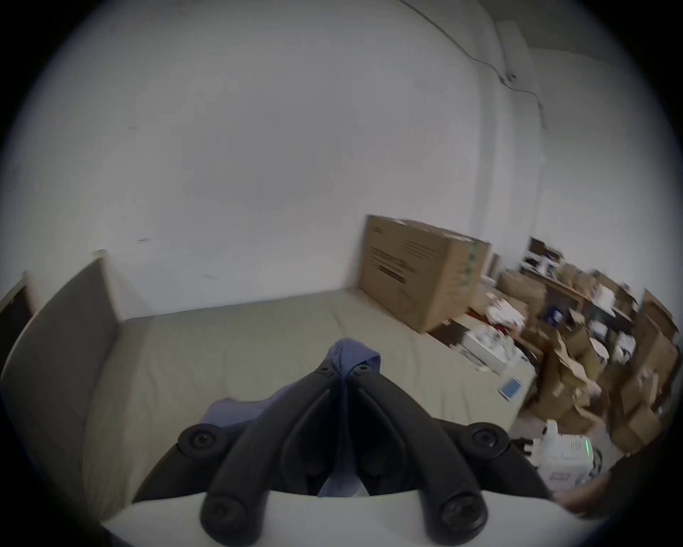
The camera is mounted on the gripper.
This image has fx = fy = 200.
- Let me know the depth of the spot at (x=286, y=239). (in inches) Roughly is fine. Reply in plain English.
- Measured from the camera, the spot at (x=286, y=239) is 40 in away.
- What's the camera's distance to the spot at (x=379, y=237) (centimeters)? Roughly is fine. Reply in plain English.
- From the lens, the spot at (x=379, y=237) is about 116 cm away.
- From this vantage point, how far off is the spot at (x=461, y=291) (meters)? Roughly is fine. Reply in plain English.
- From where the picture was taken, the spot at (x=461, y=291) is about 1.02 m away.
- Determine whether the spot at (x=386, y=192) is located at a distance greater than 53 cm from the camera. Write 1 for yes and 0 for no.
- 1
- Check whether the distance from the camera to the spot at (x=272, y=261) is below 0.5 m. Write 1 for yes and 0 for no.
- 0
